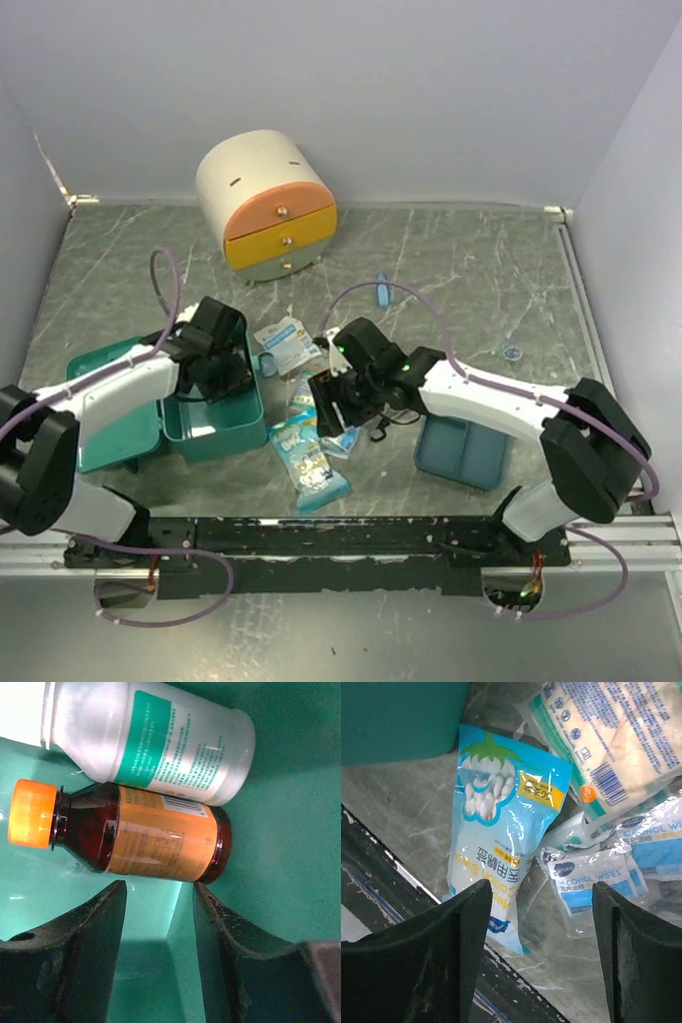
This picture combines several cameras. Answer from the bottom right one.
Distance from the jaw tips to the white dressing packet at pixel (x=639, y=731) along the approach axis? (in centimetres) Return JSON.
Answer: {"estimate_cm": 5.0}
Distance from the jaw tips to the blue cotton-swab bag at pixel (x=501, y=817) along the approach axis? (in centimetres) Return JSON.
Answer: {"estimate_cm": 5.0}
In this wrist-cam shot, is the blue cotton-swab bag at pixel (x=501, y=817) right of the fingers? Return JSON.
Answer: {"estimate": false}
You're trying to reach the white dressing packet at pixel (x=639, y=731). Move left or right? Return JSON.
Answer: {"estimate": "right"}
